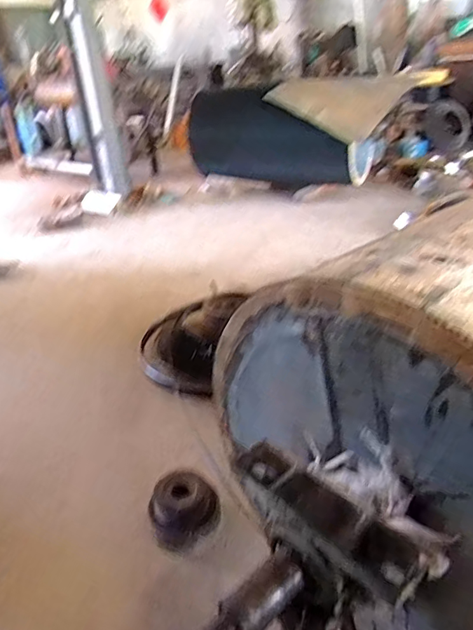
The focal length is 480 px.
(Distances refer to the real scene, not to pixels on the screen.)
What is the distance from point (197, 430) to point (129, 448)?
186 millimetres

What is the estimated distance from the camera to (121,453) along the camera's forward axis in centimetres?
127.8

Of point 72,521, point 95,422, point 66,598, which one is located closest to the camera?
point 66,598

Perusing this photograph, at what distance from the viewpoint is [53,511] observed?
117.0 centimetres

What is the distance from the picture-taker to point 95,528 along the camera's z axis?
114.0 centimetres

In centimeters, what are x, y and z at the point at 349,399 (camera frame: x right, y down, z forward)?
(13.3, 9.9, 57.0)

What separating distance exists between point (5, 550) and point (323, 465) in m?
0.85

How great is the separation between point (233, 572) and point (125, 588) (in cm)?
23.3

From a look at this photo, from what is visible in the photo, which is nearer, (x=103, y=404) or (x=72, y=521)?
(x=72, y=521)

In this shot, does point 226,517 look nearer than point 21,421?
Yes

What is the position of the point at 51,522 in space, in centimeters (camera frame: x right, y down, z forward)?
(-43.8, 49.3, 114.9)

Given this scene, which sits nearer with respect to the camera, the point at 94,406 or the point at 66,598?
the point at 66,598

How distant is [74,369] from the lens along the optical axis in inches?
59.96

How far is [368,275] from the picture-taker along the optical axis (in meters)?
0.53

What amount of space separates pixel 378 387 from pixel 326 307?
104 millimetres

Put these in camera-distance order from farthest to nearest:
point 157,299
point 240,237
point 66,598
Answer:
point 240,237 > point 157,299 > point 66,598

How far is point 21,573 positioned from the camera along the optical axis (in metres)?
1.05

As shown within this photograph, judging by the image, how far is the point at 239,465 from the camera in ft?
2.05

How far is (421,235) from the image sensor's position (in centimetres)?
62.3

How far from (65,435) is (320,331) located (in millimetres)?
999

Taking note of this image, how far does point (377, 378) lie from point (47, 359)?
50.88 inches

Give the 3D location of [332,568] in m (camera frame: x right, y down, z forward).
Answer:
(0.102, 0.267, 0.511)

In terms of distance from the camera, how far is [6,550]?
42.89 inches
